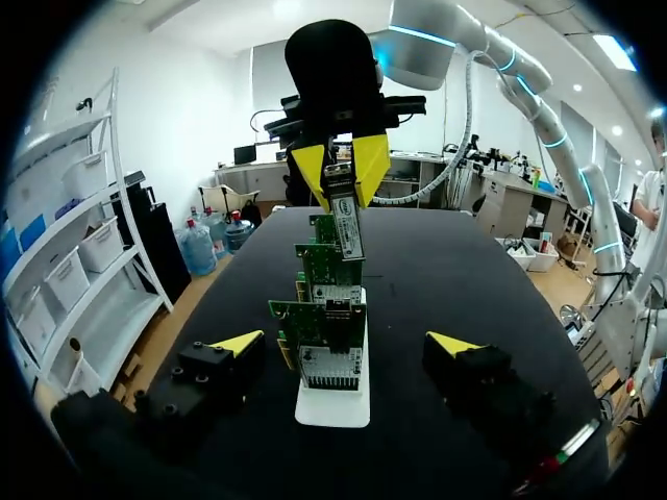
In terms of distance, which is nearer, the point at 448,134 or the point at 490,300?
the point at 490,300

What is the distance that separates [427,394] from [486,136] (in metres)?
3.349

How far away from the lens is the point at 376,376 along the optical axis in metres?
0.233

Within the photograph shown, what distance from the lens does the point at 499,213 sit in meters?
1.577

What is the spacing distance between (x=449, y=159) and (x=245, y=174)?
2980 millimetres

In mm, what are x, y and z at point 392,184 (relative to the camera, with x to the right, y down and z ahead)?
(658, -947, 2820)

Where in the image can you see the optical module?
[346,223]

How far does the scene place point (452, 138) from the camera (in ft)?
8.099

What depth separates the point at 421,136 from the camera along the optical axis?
99.93 inches

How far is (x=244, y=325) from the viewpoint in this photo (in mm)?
299

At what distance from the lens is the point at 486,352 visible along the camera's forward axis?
0.227 feet

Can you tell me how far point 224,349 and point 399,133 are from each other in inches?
122.02

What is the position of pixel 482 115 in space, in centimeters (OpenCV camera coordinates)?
(192.7, -194.9, 214.0)

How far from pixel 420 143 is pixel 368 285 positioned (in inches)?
113.67

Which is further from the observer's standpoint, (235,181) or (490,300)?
(235,181)

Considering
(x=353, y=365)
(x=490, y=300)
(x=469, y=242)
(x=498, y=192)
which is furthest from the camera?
(x=498, y=192)

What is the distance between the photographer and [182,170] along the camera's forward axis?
5.772 feet

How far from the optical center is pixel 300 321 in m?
0.146
